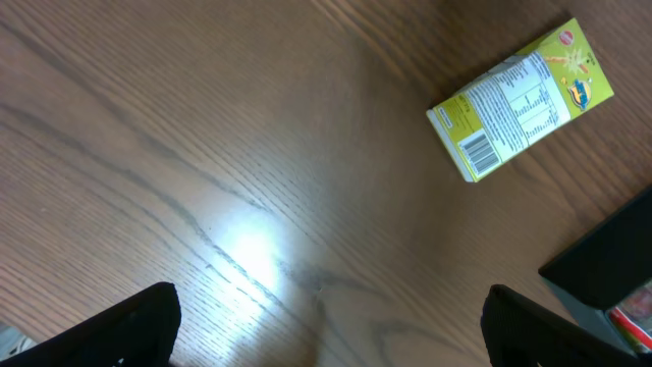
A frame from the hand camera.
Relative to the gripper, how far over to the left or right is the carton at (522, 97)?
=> 0.170 metres right
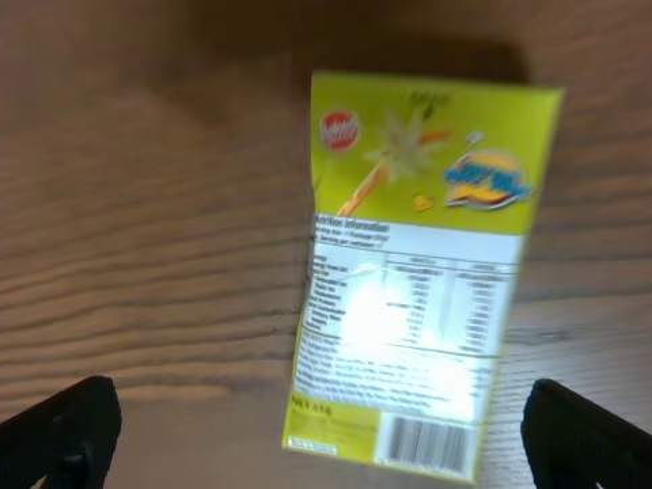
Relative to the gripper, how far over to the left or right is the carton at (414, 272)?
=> 0.035 metres right
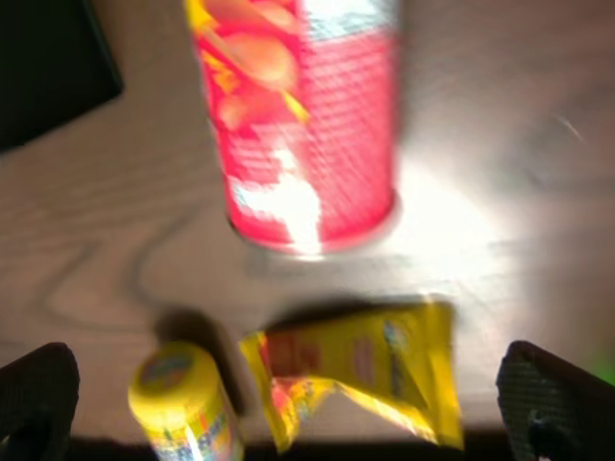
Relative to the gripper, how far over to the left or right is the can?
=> 0.005 metres right
